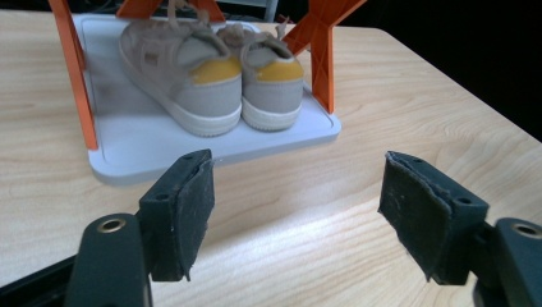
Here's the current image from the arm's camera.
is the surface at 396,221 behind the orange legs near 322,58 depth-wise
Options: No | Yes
No
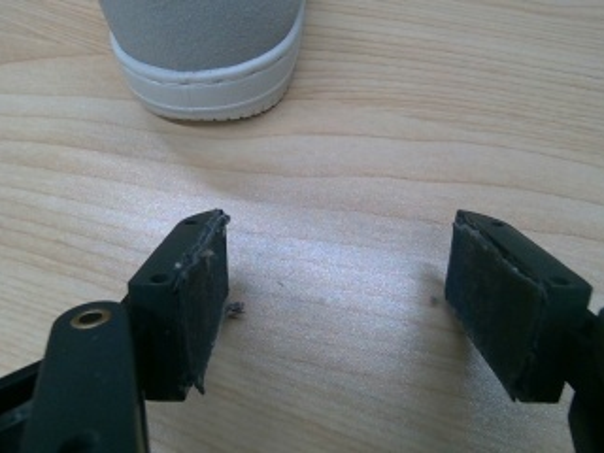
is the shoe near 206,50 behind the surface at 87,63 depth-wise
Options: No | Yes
No
